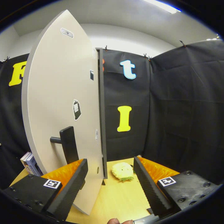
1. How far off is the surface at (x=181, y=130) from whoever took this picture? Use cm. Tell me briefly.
The surface at (x=181, y=130) has a depth from the camera of 74.9 centimeters.
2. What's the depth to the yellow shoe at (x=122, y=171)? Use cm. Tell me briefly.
The yellow shoe at (x=122, y=171) has a depth from the camera of 58.0 centimeters.
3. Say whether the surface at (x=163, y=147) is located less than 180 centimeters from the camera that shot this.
Yep.
